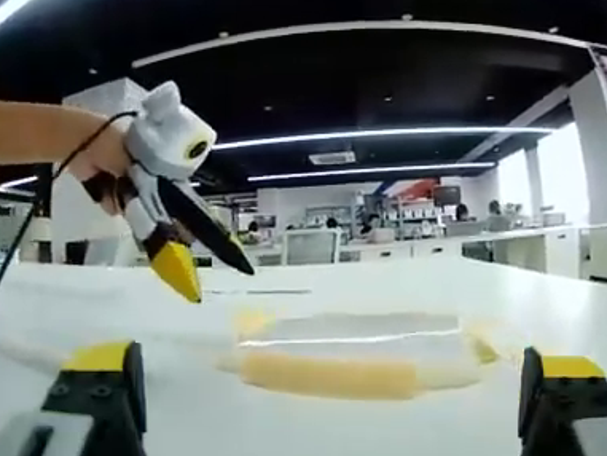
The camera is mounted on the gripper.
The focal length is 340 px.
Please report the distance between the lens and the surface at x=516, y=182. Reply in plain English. It's roughly 499 centimeters from the lens.
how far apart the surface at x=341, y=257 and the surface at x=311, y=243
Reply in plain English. ~34 centimeters
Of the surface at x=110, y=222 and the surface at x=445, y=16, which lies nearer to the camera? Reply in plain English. That's the surface at x=445, y=16.
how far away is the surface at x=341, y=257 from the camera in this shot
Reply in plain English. I'd say 264 centimeters.
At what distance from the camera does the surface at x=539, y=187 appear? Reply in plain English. About 488 centimeters.
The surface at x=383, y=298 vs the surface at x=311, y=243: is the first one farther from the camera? Nope.
